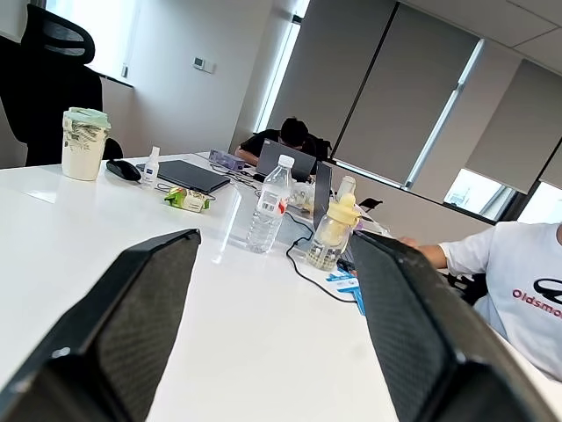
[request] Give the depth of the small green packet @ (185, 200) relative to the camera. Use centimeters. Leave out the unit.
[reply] 71.4
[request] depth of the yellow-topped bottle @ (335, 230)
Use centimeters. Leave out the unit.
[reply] 66.7
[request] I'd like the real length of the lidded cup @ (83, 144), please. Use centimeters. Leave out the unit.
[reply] 17.2
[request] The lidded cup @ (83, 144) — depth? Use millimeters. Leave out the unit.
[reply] 613
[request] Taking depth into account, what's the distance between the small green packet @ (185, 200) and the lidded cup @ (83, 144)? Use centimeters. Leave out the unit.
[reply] 25.1
